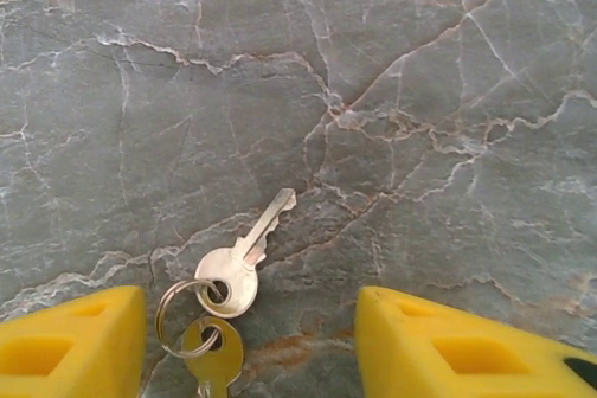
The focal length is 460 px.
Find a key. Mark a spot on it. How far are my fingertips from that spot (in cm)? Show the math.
Where the fingertips would meet: pixel (251, 307), depth ~ 9.3 cm
Key: pixel (217, 368), depth ~ 9.6 cm
Forward = object depth - fingertip depth = 9.6 - 9.3 = 0.3 cm
Right of the fingertips ~ -0.7 cm
Down from the fingertips ~ 1.4 cm
Total distance = sqrt(forward**2 + right**2 + down**2) = sqrt(0.3**2 + (-0.7)**2 + 1.4**2) = 1.6 cm
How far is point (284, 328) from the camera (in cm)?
9.6
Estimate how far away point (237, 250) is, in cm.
9.9
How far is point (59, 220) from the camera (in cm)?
10.6
